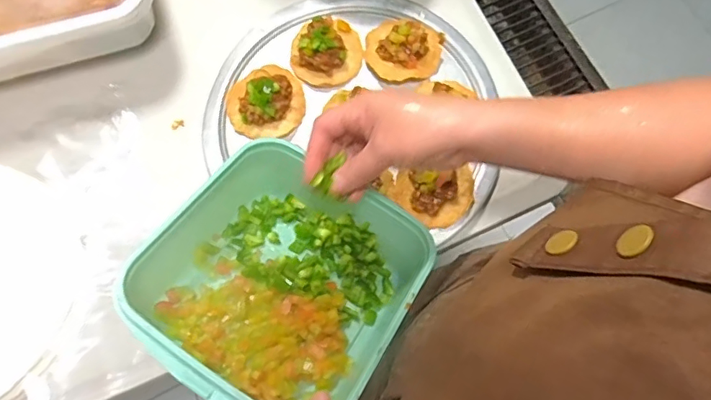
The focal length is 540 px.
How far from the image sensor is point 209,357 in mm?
422

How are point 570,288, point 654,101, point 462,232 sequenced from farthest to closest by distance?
point 462,232, point 654,101, point 570,288

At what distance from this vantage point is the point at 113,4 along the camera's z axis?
1.767ft

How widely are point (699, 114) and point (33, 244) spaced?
58.3cm

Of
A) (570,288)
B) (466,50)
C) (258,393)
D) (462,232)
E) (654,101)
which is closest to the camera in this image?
(570,288)

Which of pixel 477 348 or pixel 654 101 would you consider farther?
pixel 654 101

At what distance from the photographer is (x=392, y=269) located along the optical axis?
49.6 cm

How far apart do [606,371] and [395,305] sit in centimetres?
29.6

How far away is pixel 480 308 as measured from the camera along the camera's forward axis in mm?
264

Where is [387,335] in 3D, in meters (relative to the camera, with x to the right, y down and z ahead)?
(0.024, 0.100, 0.397)

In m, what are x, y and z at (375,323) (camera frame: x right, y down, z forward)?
(0.018, 0.107, 0.467)

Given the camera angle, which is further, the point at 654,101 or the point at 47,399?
the point at 47,399

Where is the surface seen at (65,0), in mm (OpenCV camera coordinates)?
(-296, -204, 558)

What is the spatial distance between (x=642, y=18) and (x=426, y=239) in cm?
153.9

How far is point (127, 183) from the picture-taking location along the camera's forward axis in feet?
1.85

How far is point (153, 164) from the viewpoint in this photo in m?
0.57

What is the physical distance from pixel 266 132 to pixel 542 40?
1288 millimetres

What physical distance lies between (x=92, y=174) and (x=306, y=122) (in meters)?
0.23

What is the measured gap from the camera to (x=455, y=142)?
14.45 inches

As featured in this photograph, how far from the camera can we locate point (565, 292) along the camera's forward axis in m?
0.23

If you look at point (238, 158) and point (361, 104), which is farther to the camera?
point (238, 158)

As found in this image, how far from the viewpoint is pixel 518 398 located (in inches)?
8.26

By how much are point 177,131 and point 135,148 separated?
46 millimetres
